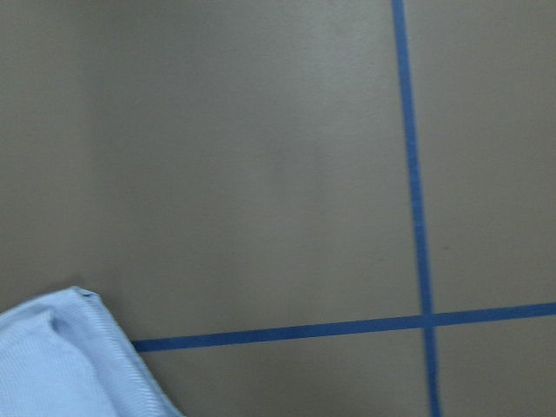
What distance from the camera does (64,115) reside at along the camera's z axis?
0.342 metres

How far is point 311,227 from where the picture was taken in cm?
32.9

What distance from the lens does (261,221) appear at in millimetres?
330

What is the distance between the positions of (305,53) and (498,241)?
0.224 meters

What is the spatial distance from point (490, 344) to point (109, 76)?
15.18 inches

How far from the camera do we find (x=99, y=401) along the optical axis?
0.313m

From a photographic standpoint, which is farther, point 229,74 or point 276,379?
point 229,74

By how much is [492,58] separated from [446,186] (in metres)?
0.117

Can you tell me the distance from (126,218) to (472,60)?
0.319 metres

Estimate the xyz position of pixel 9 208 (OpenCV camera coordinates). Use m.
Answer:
(-0.226, 0.001, 0.335)

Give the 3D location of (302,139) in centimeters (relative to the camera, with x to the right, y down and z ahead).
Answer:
(2.0, -5.7, 33.5)

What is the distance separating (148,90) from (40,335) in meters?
0.219

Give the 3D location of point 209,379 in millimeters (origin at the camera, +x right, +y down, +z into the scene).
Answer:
(-55, 137, 320)

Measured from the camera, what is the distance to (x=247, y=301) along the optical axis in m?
0.324

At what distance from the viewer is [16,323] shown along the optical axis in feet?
1.057

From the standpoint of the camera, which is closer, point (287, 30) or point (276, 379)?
point (276, 379)

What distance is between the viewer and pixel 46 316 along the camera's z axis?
0.321 metres

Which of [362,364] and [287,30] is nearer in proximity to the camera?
[362,364]

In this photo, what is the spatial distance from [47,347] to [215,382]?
137 millimetres

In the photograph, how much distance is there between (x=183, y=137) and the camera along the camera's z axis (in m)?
0.338

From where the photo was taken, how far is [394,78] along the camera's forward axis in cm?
33.9
